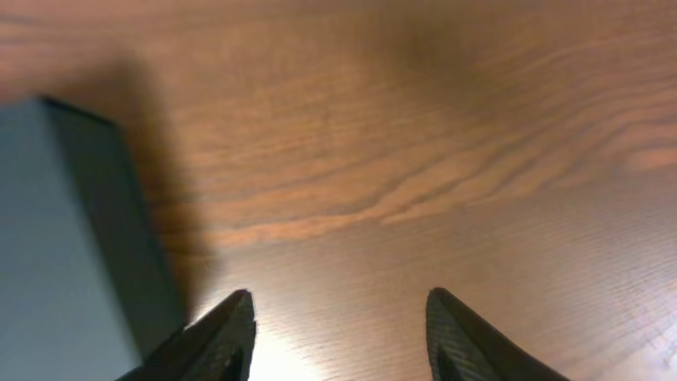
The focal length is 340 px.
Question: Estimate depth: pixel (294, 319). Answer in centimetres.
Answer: 29.0 centimetres.

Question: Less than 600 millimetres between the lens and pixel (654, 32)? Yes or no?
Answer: Yes.

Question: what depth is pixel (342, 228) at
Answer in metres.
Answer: 0.294 metres.

